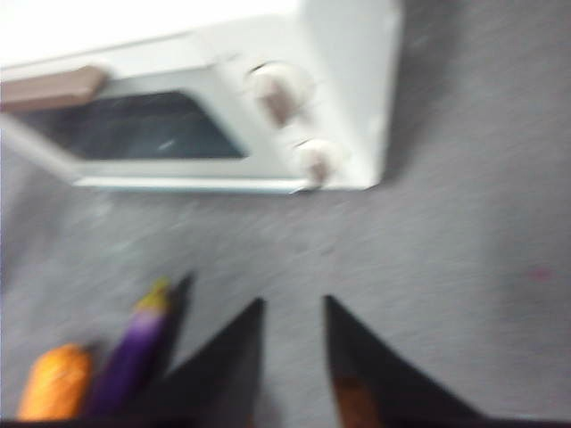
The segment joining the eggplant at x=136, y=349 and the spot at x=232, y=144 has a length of 189 millimetres.
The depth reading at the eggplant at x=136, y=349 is 338 millimetres.
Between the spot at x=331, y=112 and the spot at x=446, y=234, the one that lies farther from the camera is the spot at x=446, y=234.
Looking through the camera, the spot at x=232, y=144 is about 328 millimetres away.
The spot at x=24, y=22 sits 294 millimetres from the camera.
